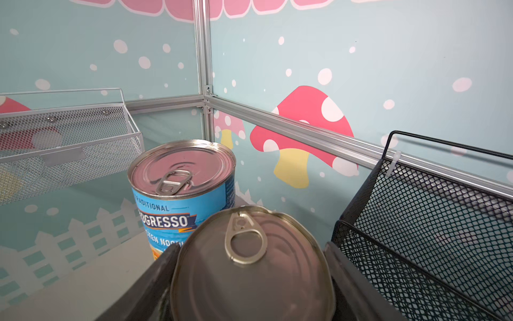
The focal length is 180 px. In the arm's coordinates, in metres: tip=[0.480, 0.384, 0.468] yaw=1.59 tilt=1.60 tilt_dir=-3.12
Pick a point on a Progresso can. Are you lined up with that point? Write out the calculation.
Progresso can: at (180, 176)
Going straight down, the gripper lands at: (249, 255)
Error right in the picture ≈ -0.054 m
Error up in the picture ≈ 0.055 m
Picture right, in the arm's axes = (cos(yaw), sin(yaw)) = (cos(1.59), sin(1.59)) = (-0.019, 1.000)
Picture up, in the arm's axes = (-sin(yaw), cos(yaw)) = (-1.000, -0.019)
Move = error right * picture right + error up * picture up = -0.054 * (-0.019, 1.000) + 0.055 * (-1.000, -0.019) = (-0.054, -0.055) m
New position = tip + move = (0.480, 0.384) + (-0.054, -0.055) = (0.426, 0.329) m
Distance to move = sqrt((-0.054)^2 + (-0.055)^2) = 0.077 m
Lined up (within 0.02 m)? 0.077 >= 0.02, so no
